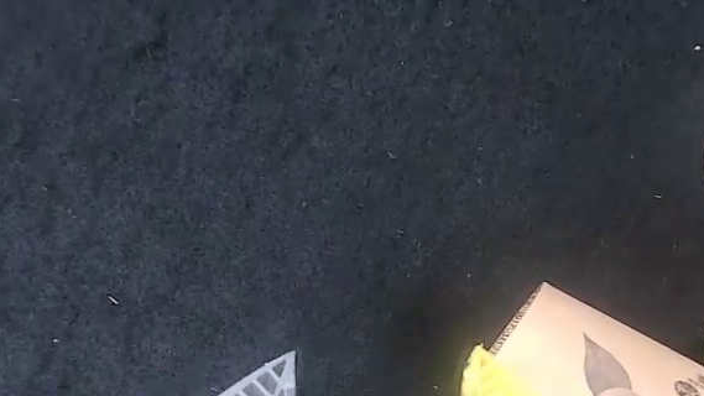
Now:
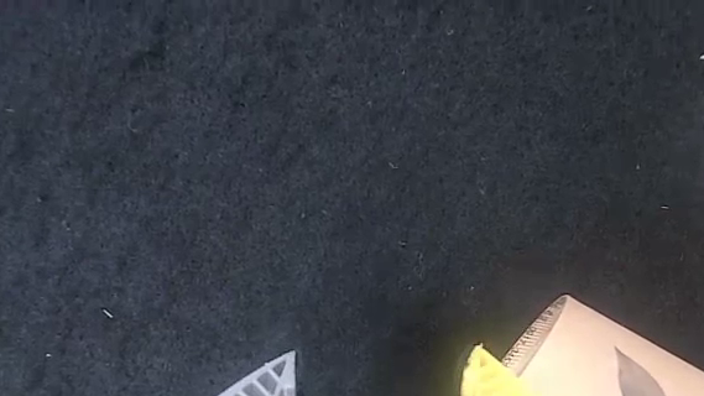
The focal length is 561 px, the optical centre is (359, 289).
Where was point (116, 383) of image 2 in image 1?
[122, 367]
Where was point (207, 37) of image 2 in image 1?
[208, 28]
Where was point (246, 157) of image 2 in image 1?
[248, 147]
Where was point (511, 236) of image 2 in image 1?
[507, 225]
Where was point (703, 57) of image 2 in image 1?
[697, 48]
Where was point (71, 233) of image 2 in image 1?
[77, 220]
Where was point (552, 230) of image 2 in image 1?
[547, 219]
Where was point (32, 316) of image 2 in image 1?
[40, 302]
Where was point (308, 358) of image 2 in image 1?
[308, 347]
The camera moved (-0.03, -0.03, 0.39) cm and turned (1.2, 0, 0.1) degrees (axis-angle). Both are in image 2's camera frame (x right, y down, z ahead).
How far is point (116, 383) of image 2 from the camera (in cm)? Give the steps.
Match in image 1: (122, 367)
Lens distortion: small
With the camera's turn undone = (122, 367) rotated by (-1.2, 0, -0.1) degrees = (121, 379)
Shift in x = 121 − 116 = 5 px, too small to triangulate
Depth ≈ 16.6 cm
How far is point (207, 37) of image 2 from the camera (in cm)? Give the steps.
Match in image 1: (208, 28)
Lens distortion: small
With the camera's turn undone = (208, 28) rotated by (-1.2, 0, -0.1) degrees = (209, 42)
Shift in y = 42 − 37 = 5 px, too small to triangulate
Depth ≈ 15.7 cm
